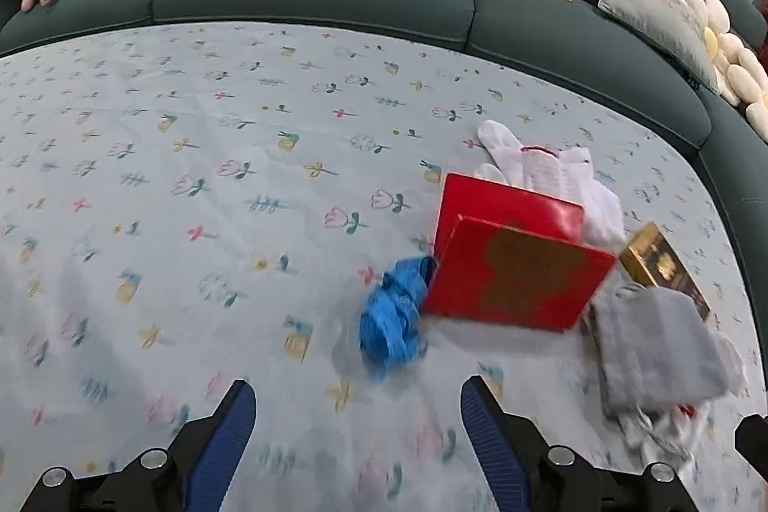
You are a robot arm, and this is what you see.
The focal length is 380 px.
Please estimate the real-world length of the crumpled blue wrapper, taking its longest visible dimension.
Around 5.7 cm.
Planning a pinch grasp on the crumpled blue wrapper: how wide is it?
Around 2.6 cm.
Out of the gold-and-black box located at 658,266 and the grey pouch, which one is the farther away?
The gold-and-black box.
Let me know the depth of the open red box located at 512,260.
Around 15.9 cm.
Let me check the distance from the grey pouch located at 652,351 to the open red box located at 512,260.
Around 10.7 cm.
